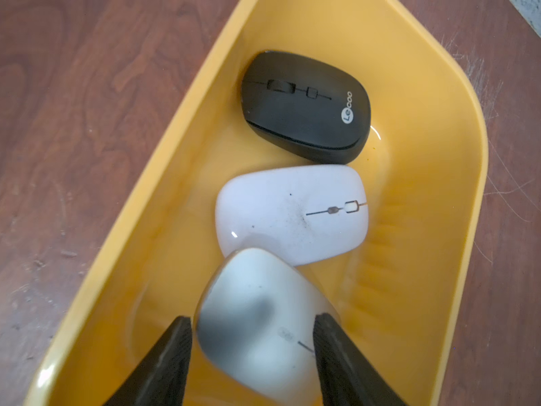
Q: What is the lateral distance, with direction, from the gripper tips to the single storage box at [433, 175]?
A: It's 12.5 cm right.
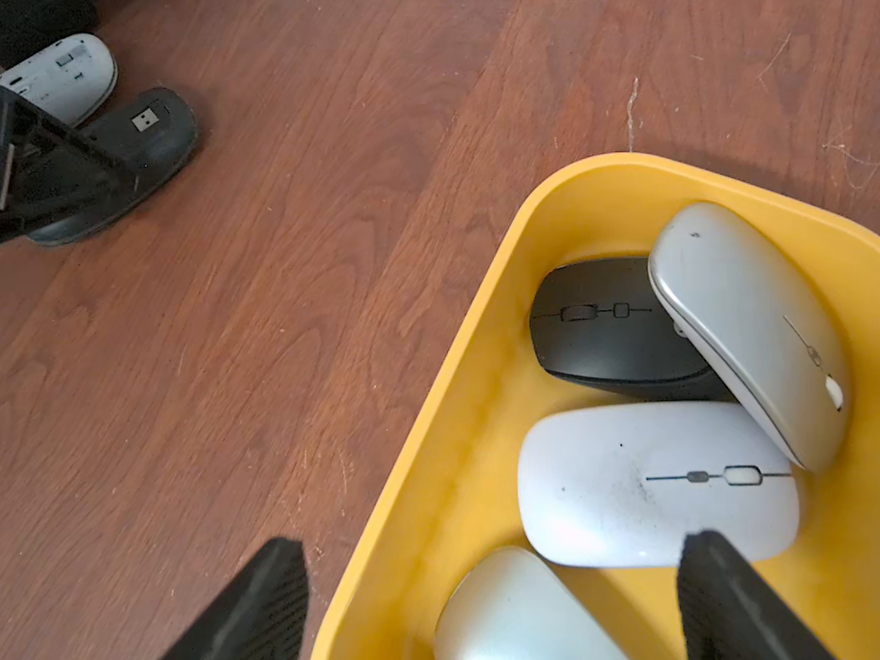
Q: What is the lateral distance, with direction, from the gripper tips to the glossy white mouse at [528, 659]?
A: It's 1.1 cm right.
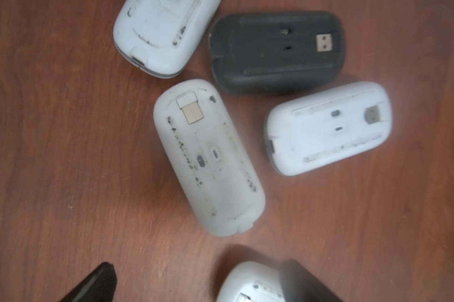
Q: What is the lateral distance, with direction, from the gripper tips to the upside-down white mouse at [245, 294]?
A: It's 3.3 cm right.
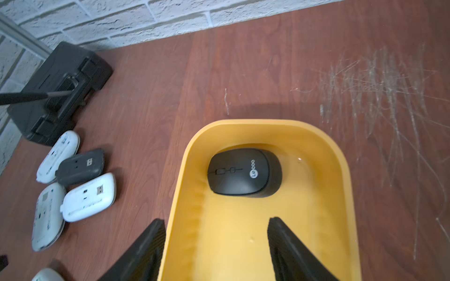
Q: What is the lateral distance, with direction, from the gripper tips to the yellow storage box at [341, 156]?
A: It's 10.9 cm right.
